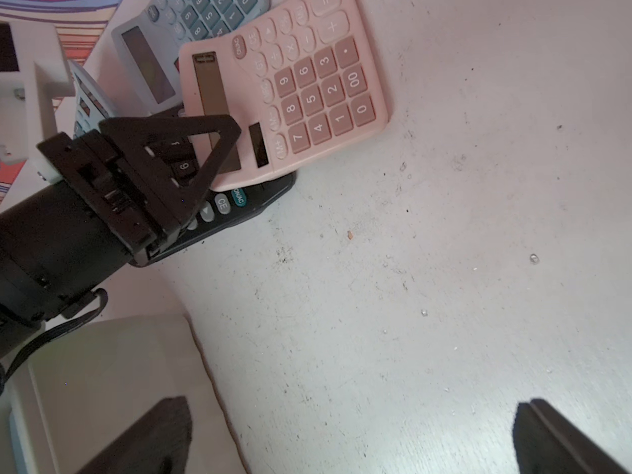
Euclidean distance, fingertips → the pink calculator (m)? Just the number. 0.242
